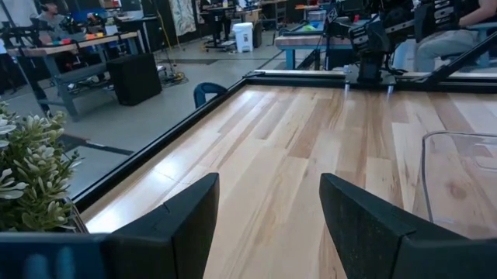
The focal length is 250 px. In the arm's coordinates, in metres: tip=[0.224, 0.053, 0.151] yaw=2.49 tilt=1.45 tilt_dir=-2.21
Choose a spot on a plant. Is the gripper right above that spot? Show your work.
Plant: pixel (36, 166)
Where the gripper would land: below the picture
Offset right in the picture: about -0.133 m
Offset up in the picture: about 0.032 m
Picture right, in the arm's axes = (cos(yaw), sin(yaw)) = (cos(2.49), sin(2.49)) = (-0.795, 0.606)
Picture up, in the arm's axes = (-sin(yaw), cos(yaw)) = (-0.606, -0.795)
Move = offset right * picture right + offset up * picture up = -0.133 * (-0.795, 0.606) + 0.032 * (-0.606, -0.795) = (0.086, -0.106) m
New position = tip + move = (0.224, 0.053) + (0.086, -0.106) = (0.310, -0.053) m
Distance to move = sqrt(0.086^2 + (-0.106)^2) = 0.136 m
Lined up (within 0.02 m)? 0.136 >= 0.02, so no
